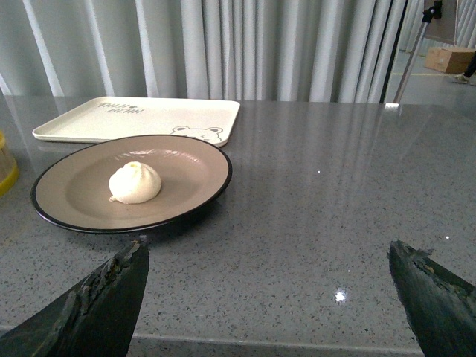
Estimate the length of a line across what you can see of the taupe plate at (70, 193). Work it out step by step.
Physical size: about 21.8 cm
Edges: (33, 203), (231, 164)
Size in pixels = sqrt((231 - 33)^2 + (203 - 164)^2) = 202 px
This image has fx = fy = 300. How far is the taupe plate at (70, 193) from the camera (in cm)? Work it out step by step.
Depth = focal length * physical size / size in pixels = 300 * 21.8 / 202 = 32.4 cm
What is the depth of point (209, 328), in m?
0.231
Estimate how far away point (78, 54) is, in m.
0.800
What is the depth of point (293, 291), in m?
0.260
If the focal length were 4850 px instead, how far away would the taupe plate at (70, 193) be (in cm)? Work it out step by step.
Depth = focal length * physical size / size in pixels = 4850 * 21.8 / 202 = 523.4 cm
